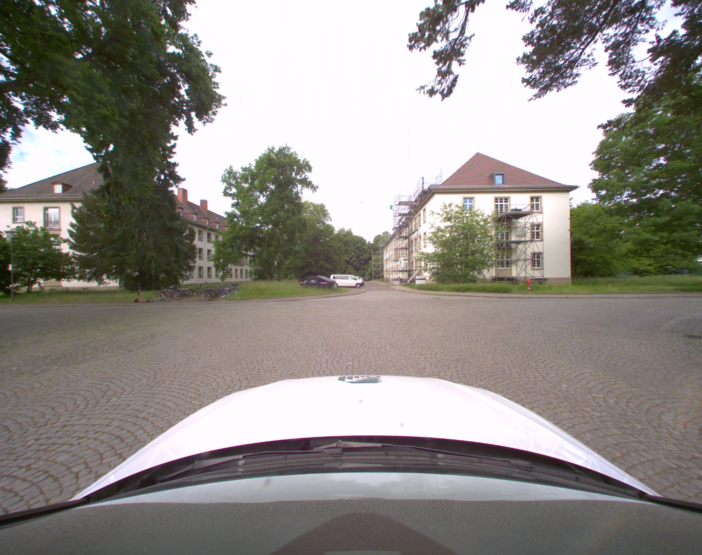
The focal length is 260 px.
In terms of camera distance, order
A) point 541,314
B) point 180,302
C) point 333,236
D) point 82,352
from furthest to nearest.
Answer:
point 333,236
point 180,302
point 541,314
point 82,352

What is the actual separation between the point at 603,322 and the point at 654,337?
1.97m

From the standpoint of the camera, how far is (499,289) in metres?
21.3

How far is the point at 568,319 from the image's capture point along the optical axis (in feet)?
29.2

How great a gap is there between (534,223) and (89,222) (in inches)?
1868

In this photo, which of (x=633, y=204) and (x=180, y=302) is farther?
(x=633, y=204)

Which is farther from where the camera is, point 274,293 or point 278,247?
point 278,247

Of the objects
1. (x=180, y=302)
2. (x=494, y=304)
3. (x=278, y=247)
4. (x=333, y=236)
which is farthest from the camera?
(x=333, y=236)

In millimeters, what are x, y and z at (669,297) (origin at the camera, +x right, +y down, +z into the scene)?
(18094, 1250, 15136)

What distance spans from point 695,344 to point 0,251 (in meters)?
39.7

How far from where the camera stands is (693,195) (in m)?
22.3

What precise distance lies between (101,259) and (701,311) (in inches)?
1532

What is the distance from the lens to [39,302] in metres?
20.2

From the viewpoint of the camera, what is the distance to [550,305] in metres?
12.7

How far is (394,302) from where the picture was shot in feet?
50.2

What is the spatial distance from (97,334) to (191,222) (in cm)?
4580

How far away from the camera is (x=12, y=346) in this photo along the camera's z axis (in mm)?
6897

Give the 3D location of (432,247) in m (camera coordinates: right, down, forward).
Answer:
(9.96, -3.71, 34.16)

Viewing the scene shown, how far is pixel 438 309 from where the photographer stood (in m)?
11.9

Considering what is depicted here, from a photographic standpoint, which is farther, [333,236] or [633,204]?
[333,236]

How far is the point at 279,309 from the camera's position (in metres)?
12.6

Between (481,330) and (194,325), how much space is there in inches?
357

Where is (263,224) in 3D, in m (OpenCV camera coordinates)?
(-15.77, -8.69, 45.03)
